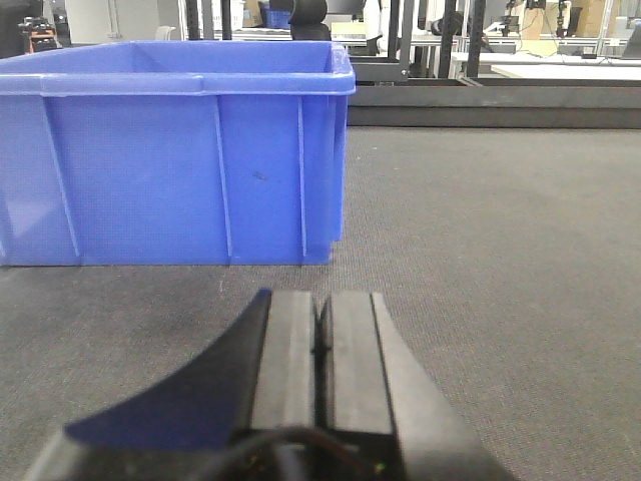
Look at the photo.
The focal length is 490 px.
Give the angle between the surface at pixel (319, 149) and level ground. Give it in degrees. 84
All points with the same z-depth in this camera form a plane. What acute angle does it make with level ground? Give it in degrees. 65
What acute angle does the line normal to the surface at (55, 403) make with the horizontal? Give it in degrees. 90
